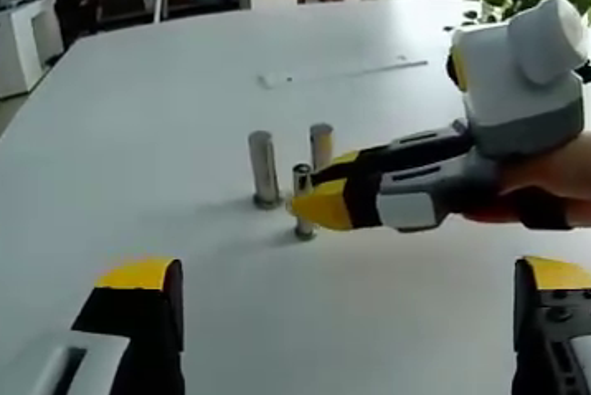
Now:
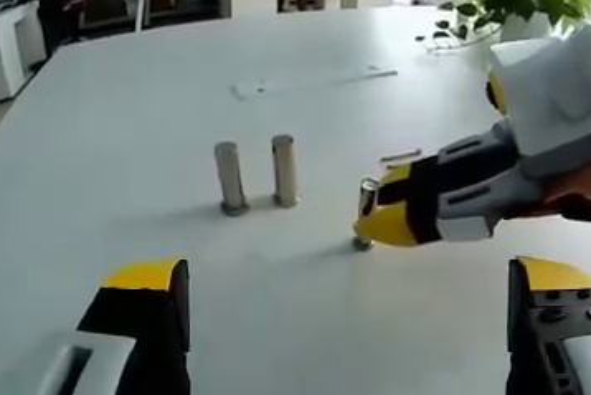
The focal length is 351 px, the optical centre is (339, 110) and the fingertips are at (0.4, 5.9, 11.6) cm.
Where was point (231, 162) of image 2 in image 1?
[265, 153]
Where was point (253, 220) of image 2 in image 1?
[285, 213]
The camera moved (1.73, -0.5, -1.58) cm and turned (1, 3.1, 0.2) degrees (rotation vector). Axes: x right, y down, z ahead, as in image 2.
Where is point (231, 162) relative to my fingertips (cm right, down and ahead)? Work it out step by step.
In image 1: (265, 153)
Lens distortion: too large to triangulate
Depth: about 27.2 cm
Right of the camera: about -8.7 cm
Down from the camera: about 4.2 cm
Offset = (right, down, depth) - fingertips = (-8.7, 4.2, 27.2) - (0.4, 5.9, 11.6) = (-9.1, -1.7, 15.6) cm
Is that point where the fingertips would close? no
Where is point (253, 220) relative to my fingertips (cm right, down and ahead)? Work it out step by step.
In image 1: (285, 213)
Lens distortion: too large to triangulate
Depth: about 28.6 cm
Right of the camera: about -7.5 cm
Down from the camera: about 9.5 cm
Offset = (right, down, depth) - fingertips = (-7.5, 9.5, 28.6) - (0.4, 5.9, 11.6) = (-7.9, 3.6, 17.0) cm
Is that point where the fingertips would close? no
